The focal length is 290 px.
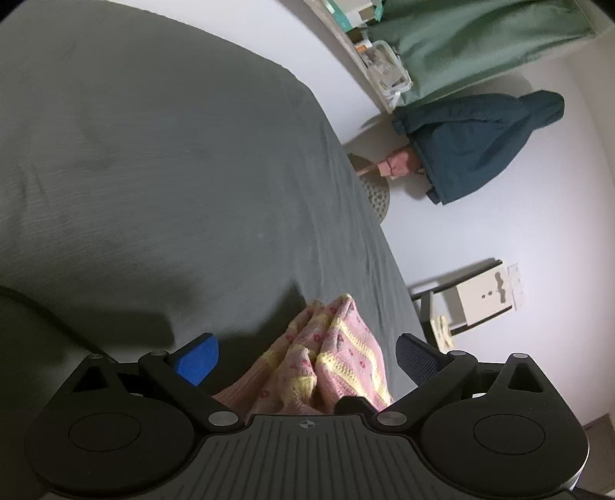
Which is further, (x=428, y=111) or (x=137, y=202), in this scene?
(x=428, y=111)

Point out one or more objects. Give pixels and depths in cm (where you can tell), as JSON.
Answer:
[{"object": "white wall", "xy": [538, 239], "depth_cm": 140.0}, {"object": "grey bed sheet", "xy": [172, 192], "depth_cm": 15.2}, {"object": "dark blue jacket", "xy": [480, 145], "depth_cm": 110.1}, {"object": "bunched pink knit", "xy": [327, 354]}]

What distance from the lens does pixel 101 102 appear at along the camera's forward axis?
0.113 m

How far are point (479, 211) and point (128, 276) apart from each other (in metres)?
1.863

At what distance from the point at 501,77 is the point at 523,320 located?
1576 millimetres

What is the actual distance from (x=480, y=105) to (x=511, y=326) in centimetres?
146.9

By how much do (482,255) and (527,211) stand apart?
439mm

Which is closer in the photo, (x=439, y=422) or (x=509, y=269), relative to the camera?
(x=439, y=422)

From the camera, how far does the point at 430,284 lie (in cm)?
178.7

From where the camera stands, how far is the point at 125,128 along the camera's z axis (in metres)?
0.127

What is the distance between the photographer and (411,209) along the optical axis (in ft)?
5.575

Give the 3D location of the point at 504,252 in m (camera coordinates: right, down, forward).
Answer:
(1.290, -0.090, 1.527)

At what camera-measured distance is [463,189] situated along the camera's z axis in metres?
1.266

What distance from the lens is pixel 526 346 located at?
1588 mm

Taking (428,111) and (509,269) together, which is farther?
(509,269)

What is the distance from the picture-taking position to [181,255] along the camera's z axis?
150mm

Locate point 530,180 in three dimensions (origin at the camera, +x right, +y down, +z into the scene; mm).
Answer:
(1409, -534, 1314)

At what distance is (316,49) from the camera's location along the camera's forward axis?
1.740ft
